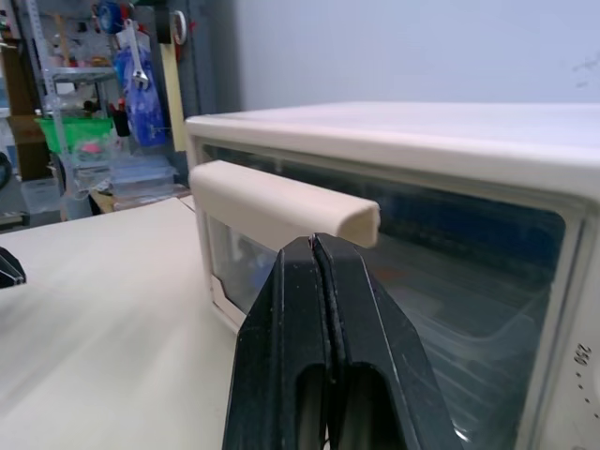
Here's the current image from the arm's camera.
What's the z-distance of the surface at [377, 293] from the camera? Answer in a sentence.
That's 0.069 meters.
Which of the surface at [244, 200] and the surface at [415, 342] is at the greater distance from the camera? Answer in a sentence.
The surface at [244, 200] is farther.
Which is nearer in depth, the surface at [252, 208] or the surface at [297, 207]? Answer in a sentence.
I'd say the surface at [297, 207].
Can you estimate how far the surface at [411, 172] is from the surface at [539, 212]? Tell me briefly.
Straight line: 0.052 meters.
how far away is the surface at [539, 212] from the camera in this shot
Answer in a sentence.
I'd say 0.143 meters.
